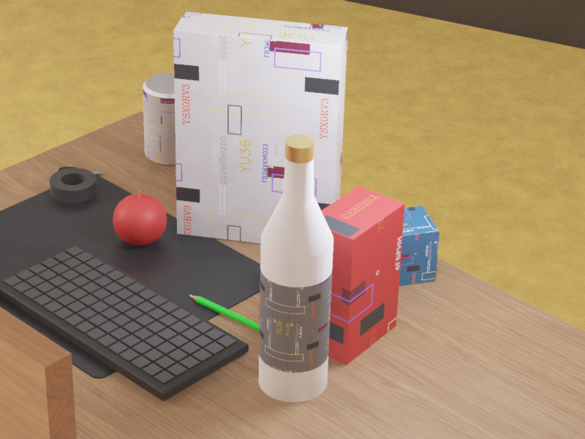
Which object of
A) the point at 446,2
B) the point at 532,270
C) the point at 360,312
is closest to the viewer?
the point at 360,312

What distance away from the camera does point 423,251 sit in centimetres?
185.7

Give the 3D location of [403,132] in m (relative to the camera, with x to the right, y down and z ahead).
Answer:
(0.296, -0.231, 4.112)

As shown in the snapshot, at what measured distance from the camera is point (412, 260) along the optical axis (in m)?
1.86

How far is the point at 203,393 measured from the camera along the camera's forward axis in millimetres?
1683

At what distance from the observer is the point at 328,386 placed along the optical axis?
1699 mm

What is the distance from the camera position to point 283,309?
161.3cm

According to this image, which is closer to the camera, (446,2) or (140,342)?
(140,342)

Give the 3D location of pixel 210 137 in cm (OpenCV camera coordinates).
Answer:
(-10.0, -10.0, 188.0)

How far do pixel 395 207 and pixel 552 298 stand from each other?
1813 mm

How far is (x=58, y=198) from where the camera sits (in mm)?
2023

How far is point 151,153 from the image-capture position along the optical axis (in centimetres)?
211.3

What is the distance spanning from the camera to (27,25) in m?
4.64

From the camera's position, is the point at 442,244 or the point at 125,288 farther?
the point at 442,244

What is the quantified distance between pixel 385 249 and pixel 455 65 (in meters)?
2.83

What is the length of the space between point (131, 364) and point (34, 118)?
99.49 inches

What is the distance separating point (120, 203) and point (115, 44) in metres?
2.69
